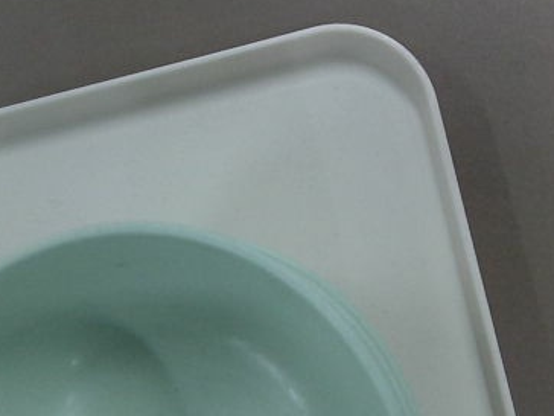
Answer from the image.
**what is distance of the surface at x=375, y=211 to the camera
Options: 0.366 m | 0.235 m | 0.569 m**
0.235 m

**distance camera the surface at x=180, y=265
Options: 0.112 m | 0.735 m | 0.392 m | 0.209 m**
0.209 m

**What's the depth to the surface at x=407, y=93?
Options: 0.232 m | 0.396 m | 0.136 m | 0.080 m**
0.232 m

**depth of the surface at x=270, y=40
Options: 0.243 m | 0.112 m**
0.243 m

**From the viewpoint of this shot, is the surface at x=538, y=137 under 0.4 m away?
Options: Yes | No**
Yes

